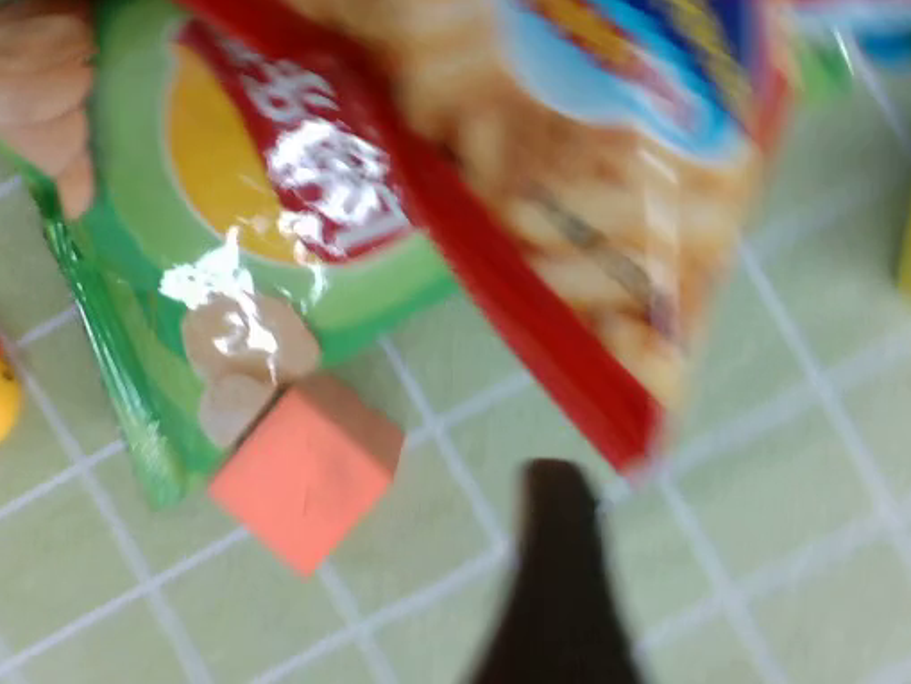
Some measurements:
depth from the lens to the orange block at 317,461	27.0 cm
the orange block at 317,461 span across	4.5 cm
